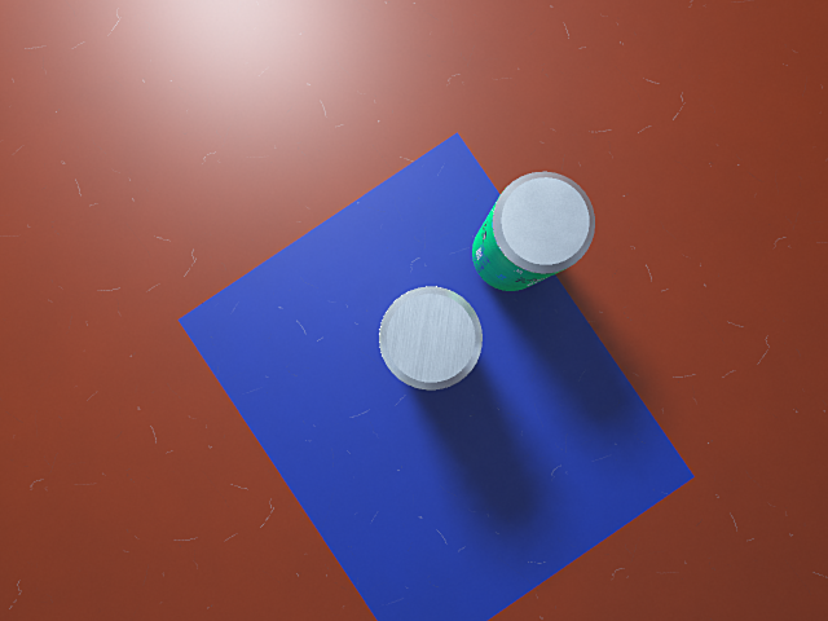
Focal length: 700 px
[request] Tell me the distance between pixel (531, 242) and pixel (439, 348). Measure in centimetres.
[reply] 7.2
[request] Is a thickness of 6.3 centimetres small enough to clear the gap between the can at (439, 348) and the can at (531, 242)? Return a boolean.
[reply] false
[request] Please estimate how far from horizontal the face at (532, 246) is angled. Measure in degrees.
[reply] 0
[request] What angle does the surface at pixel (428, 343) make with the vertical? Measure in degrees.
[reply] 90
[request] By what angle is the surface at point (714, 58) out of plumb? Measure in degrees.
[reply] 90
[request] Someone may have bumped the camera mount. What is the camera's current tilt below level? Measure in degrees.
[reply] 87
